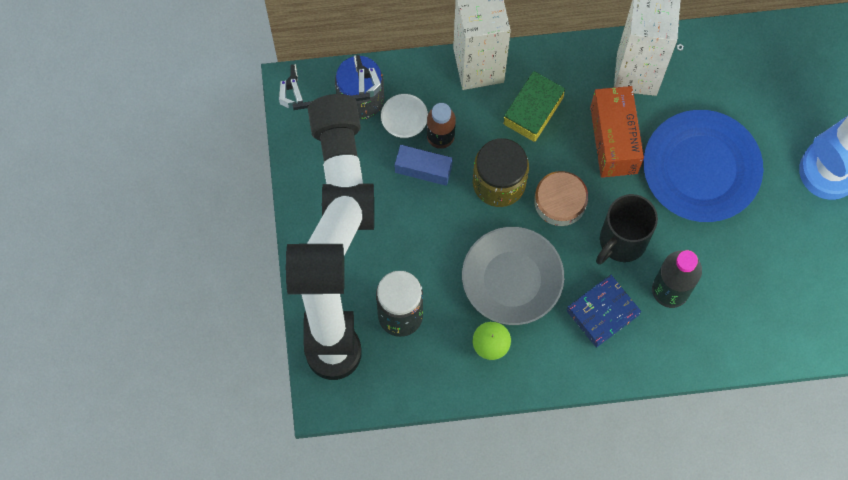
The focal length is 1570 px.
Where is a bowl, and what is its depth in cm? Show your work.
Pixel: (404, 115)
Edges: (381, 116), (426, 116)
Span in the image = 426 - 381 = 45 px
Real span ≈ 7.4 cm
Depth = focal length · real span / span in the image = 1570 · 7.4 / 45 = 258.2 cm
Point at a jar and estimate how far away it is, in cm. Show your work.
Pixel: (500, 172)
Edges: (501, 138), (501, 206)
Span in the image = 206 - 138 = 68 px
Real span ≈ 11.4 cm
Depth = focal length · real span / span in the image = 1570 · 11.4 / 68 = 263.2 cm
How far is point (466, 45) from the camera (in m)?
2.44
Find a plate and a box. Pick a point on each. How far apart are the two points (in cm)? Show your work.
Plate: pixel (513, 275), depth ≈ 250.7 cm
Box: pixel (647, 45), depth ≈ 242.5 cm
Offset in the image plane ≈ 41.1 cm
Depth offset = 250.7 - 242.5 = 8.2 cm
Total distance = √(offset in the image plane² + depth offset²) = √(41.1² + 8.2²) = 41.9 cm
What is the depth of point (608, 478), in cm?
324.9
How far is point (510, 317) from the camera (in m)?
2.47
